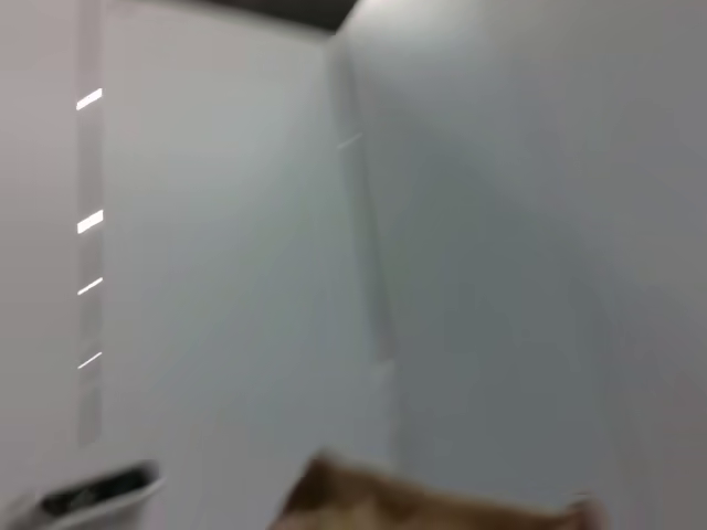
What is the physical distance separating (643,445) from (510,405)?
13.0 cm

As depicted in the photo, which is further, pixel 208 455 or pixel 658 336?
pixel 208 455

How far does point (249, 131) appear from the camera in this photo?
0.79 metres

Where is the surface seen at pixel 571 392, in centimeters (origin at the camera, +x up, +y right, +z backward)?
(-10.1, 16.8, -53.7)

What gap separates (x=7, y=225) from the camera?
638mm

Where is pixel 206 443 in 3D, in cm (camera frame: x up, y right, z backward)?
(-17.5, -15.3, -66.5)

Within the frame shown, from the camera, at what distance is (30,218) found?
650 mm

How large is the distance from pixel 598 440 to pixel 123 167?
1.736 ft

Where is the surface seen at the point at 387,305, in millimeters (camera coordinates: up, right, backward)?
(-44, 30, -756)

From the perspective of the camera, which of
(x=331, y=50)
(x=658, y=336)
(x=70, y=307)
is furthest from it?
(x=331, y=50)

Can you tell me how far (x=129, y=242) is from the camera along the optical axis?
2.259ft

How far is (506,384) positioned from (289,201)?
0.34m

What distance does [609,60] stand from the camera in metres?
0.52

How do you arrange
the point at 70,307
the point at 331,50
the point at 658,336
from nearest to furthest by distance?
the point at 658,336 < the point at 70,307 < the point at 331,50

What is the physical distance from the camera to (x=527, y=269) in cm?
57.8

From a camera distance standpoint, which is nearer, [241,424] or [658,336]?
[658,336]

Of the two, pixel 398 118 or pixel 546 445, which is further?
pixel 398 118

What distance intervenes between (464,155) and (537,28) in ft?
0.43

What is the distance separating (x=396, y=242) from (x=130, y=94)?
332mm

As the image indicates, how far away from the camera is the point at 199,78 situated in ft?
2.53

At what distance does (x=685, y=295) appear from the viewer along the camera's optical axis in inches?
17.92

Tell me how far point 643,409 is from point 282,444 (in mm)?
367

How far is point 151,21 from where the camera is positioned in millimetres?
769
